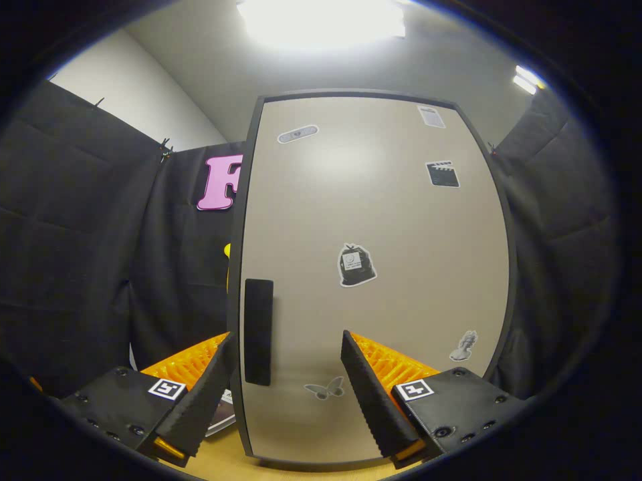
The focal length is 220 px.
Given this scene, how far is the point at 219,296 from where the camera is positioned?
2.518 ft

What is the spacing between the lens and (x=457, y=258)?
0.720ft

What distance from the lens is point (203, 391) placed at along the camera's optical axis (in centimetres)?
6.3

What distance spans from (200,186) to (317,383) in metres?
1.056

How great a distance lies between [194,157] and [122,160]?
18.54 inches

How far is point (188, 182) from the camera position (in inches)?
36.04

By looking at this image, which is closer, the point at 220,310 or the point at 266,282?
the point at 266,282

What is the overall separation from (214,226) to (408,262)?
84.9 centimetres

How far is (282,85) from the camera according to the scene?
1618 mm

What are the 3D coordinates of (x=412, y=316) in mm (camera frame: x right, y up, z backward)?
(107, -96, -212)

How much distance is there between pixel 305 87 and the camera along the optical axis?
64.99 inches

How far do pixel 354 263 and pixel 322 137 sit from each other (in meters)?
0.200

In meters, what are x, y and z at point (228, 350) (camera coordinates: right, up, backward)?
(-0.060, -0.086, -0.118)

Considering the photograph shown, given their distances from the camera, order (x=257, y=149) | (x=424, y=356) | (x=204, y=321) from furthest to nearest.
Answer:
(x=204, y=321), (x=257, y=149), (x=424, y=356)

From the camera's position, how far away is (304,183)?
0.852 ft

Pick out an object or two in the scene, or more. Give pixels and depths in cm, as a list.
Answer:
- cabinet door (376,267): 22.9 cm

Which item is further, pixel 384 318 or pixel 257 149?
pixel 257 149

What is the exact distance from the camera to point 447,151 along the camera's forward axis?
0.249 meters
